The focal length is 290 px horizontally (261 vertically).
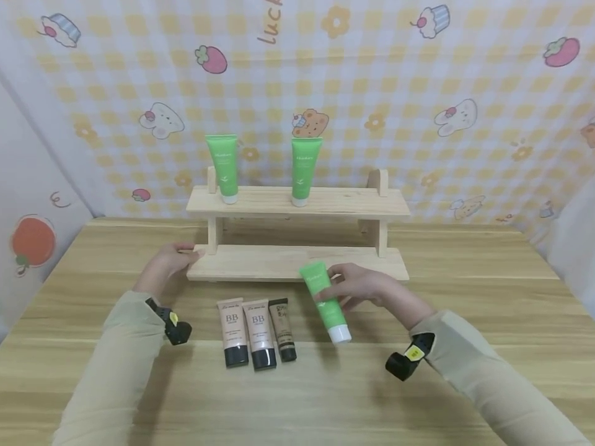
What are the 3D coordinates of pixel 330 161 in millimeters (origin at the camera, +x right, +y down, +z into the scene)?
(64, -134, 574)

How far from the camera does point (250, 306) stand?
493 millimetres

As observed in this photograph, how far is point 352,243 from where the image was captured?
1.984ft

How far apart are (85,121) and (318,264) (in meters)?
0.477

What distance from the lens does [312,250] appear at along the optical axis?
551 mm

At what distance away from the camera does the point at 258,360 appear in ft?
1.458

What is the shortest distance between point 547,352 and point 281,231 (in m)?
0.494

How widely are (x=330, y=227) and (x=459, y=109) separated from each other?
33.3 centimetres

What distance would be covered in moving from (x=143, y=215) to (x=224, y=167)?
320mm

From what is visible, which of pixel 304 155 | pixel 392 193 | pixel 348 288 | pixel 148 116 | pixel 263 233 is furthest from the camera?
pixel 263 233

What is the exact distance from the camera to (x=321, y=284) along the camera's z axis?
0.437 m

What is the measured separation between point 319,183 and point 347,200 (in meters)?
0.097

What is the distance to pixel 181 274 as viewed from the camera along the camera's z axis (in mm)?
545

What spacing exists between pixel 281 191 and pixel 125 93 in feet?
1.018

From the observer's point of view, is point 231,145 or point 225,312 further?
point 225,312

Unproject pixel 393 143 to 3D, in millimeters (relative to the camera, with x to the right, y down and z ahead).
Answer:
(178, -165, 552)

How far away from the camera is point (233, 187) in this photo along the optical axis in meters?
0.482

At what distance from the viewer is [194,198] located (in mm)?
507

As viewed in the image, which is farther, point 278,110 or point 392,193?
point 392,193

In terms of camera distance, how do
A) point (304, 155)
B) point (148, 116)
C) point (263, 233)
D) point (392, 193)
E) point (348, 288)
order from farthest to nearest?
point (263, 233) > point (392, 193) > point (148, 116) > point (304, 155) > point (348, 288)

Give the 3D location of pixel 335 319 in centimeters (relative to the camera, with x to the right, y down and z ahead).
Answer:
(5.3, 14.9, 40.7)

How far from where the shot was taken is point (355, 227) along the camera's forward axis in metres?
0.666

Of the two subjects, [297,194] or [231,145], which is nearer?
[231,145]
